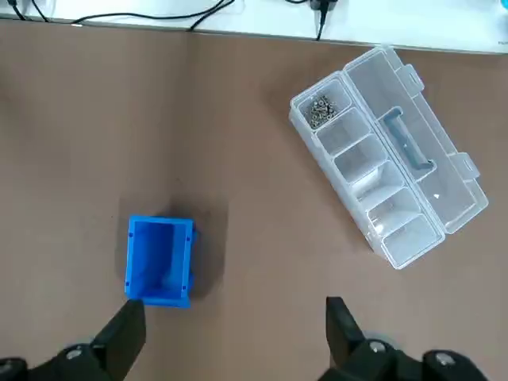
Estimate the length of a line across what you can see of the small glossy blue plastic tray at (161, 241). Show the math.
True size ≈ 11.2 cm
Edges: (127, 259), (190, 263)
Size in the image = √((190 - 127)² + (263 - 259)²) = 63 px
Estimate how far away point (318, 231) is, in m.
0.629
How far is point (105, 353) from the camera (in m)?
0.105
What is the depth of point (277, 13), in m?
0.634
